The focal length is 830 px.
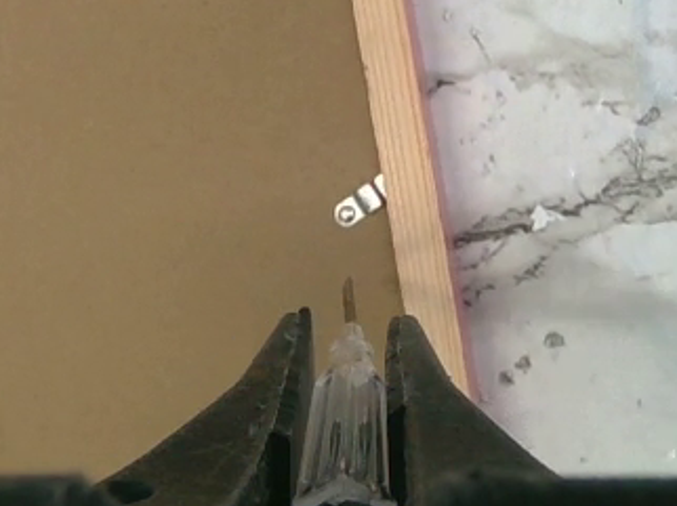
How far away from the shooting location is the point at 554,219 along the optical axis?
0.248m

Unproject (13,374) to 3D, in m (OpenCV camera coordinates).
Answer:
(-0.109, 0.041, 0.287)

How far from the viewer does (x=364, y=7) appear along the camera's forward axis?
243 millimetres

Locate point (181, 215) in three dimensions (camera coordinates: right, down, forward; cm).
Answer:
(-5.0, -1.2, 26.9)

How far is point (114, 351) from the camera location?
0.276 m

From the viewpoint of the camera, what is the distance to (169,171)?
26.9 centimetres

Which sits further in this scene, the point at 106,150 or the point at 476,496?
the point at 106,150

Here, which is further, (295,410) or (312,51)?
(312,51)

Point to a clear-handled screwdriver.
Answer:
(343, 425)

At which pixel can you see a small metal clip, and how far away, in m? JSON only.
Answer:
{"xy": [362, 202], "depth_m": 0.252}

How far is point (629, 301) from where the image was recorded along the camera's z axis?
0.797 feet

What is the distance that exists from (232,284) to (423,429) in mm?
178

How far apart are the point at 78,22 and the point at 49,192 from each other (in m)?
0.057

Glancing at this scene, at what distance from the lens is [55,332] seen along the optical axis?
0.282 m

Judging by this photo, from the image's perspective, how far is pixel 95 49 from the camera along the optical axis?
274mm

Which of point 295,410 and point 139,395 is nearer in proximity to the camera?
point 295,410

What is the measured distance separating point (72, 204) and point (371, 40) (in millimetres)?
114

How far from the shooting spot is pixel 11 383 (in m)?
0.287

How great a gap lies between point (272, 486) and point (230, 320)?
18.4cm
